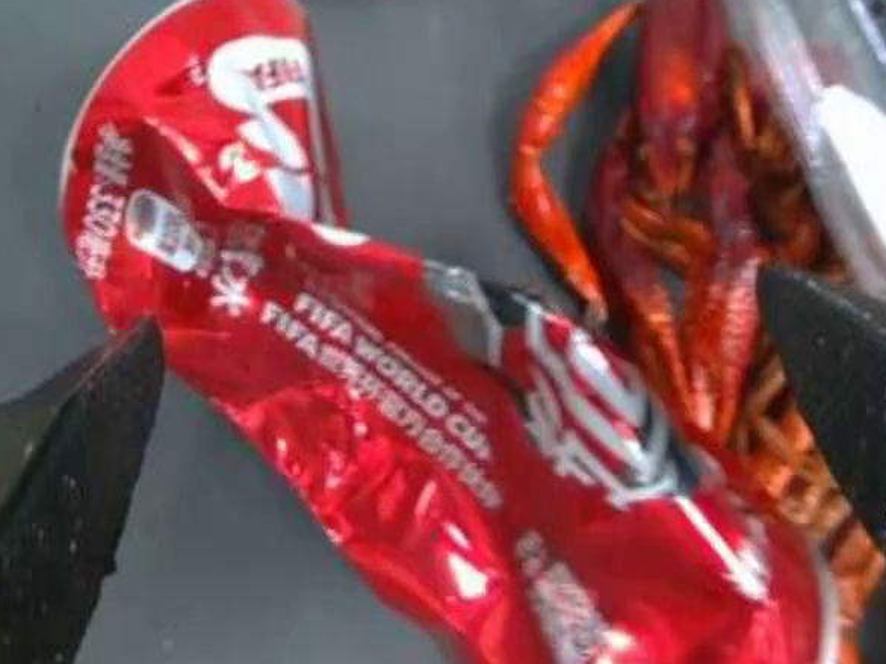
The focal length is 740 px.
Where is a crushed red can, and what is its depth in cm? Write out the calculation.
Position in the image: (472, 446)
Opposite edges: (326, 532), (557, 313)
Apparent span = √((557 − 326)² + (532 − 313)²) = 318 px
Physical span ≈ 5.3 cm
Distance from the camera = focal length × physical span ÷ apparent span = 740 × 5.3 ÷ 318 = 12.3 cm
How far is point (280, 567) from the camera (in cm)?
15.6
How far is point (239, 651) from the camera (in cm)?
15.0
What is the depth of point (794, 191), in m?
0.18
